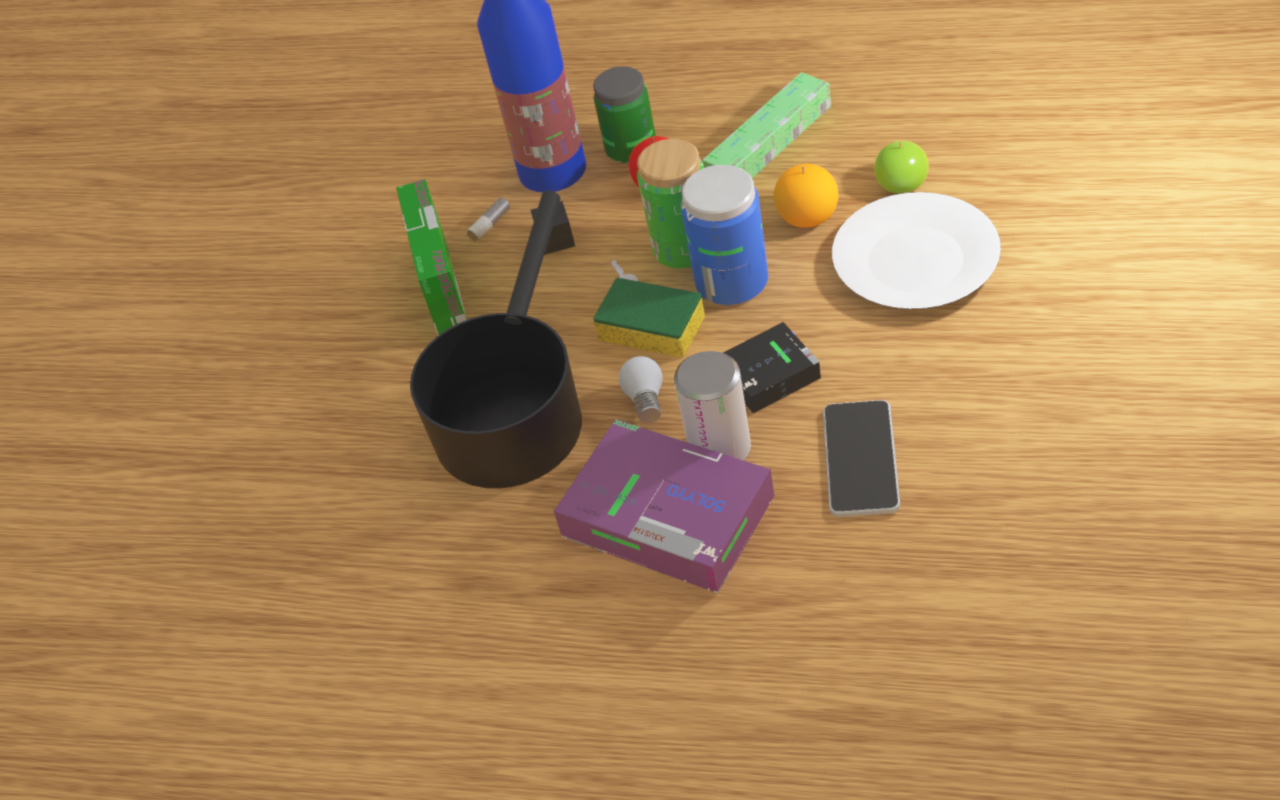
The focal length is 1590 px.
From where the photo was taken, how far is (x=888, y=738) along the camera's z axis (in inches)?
56.28

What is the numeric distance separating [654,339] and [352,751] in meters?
0.557

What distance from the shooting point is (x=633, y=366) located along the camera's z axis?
1.711m

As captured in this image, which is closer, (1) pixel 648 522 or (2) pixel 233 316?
(1) pixel 648 522

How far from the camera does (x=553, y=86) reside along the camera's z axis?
188.5cm

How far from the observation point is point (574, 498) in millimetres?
1606

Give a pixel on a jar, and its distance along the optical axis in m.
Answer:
(724,234), 1.726 m

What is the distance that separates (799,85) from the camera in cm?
199.5

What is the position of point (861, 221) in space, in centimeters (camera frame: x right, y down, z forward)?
(25.7, -20.7, 184.9)

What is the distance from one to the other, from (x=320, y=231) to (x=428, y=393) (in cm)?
39.0

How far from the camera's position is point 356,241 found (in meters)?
1.986

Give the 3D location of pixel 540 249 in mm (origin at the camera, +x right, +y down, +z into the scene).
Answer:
(-110, -167, 1766)

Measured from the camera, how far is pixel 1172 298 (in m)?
1.721

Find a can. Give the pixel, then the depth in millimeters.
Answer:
(713, 403), 1573 millimeters

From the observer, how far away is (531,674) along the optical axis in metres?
1.531

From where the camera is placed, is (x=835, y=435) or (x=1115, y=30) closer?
(x=835, y=435)

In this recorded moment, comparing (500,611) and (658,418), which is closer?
(500,611)

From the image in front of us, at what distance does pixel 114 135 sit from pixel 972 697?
1.435 metres

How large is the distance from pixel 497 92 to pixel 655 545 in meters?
0.643
